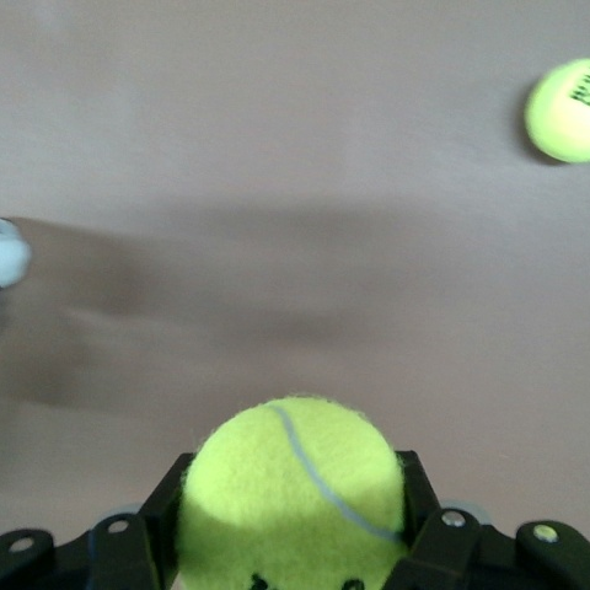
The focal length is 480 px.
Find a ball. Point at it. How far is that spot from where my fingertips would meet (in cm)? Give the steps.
Where the fingertips would meet: pixel (298, 470), depth ~ 16.4 cm
Ball: pixel (293, 503), depth ~ 11.5 cm
Ahead = object depth - fingertip depth = 11.5 - 16.4 = -4.9 cm
Right of the fingertips ~ 0.2 cm
Down from the fingertips ~ -1.0 cm
Total distance = sqrt(ahead**2 + right**2 + down**2) = sqrt((-4.9)**2 + 0.2**2 + (-1.0)**2) = 5.0 cm
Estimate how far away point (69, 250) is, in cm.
47.1
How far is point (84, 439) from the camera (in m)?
0.519
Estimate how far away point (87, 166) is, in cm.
44.7
